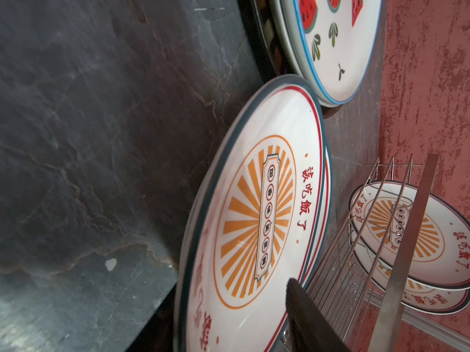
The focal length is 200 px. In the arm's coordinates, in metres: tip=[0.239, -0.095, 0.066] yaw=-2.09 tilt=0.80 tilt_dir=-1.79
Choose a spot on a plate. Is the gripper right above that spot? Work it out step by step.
Plate: at (449, 262)
Going straight down, the gripper lands at: (172, 241)
Error right in the picture ≈ 0.337 m
Error up in the picture ≈ -0.110 m
Picture right, in the arm's axes = (cos(yaw), sin(yaw)) = (cos(-2.09), sin(-2.09)) = (-0.496, -0.868)
Picture up, in the arm's axes = (-sin(yaw), cos(yaw)) = (0.868, -0.496)
Move = error right · picture right + error up · picture up = 0.337 · (-0.496, -0.868) + (-0.110) · (0.868, -0.496) = (-0.263, -0.238) m
Goal = tip + move = (0.239, -0.095) + (-0.263, -0.238) = (-0.024, -0.333) m
Distance to move = √((-0.263)² + (-0.238)²) = 0.355 m
Lined up (within 0.02 m)? 0.355 ≥ 0.02, so no
